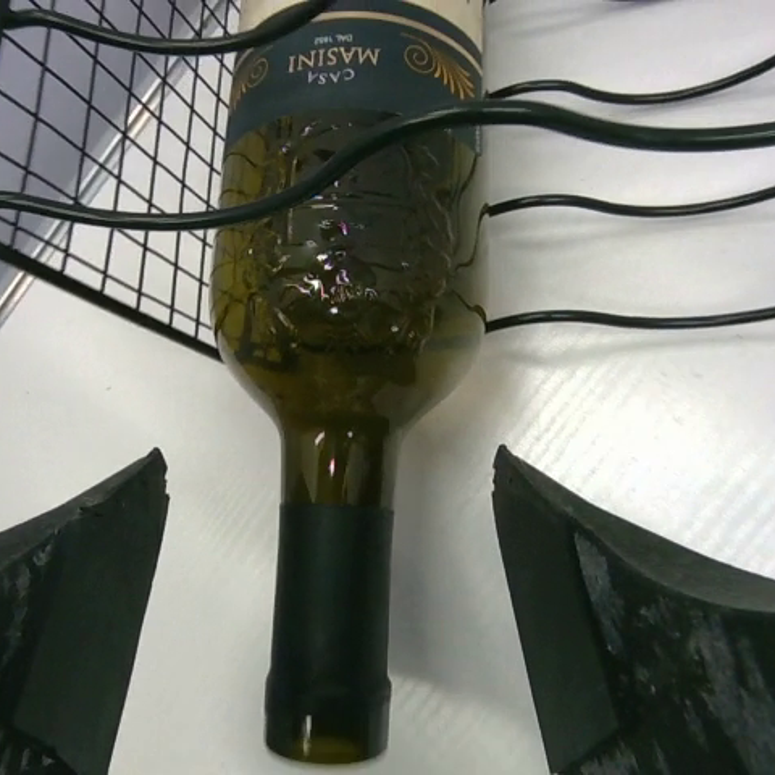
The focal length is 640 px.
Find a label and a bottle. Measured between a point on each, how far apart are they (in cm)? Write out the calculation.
Label: pixel (399, 57), depth: about 15.4 cm
Bottle: pixel (347, 294), depth: about 14.2 cm
Gap in the image plane: about 6.1 cm
Depth gap = 15.4 - 14.2 = 1.2 cm
Straight-line distance = sqrt(gap in the image plane^2 + depth gap^2) = sqrt(6.1^2 + 1.2^2) = 6.2 cm
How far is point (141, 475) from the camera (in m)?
0.135
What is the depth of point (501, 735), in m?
0.180
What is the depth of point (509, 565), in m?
0.136
